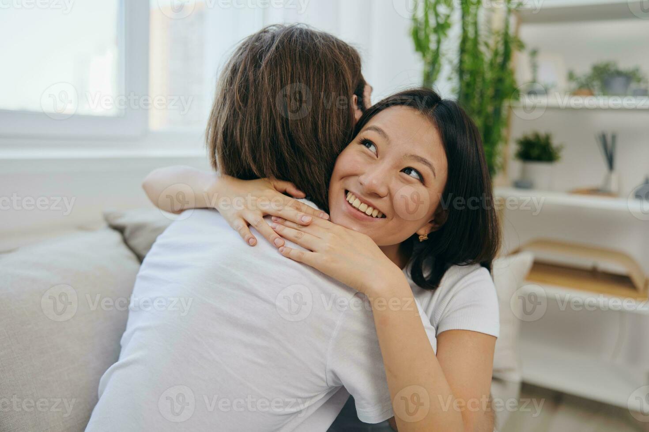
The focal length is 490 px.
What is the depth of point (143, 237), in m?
1.229
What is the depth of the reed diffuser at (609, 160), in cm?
221.7
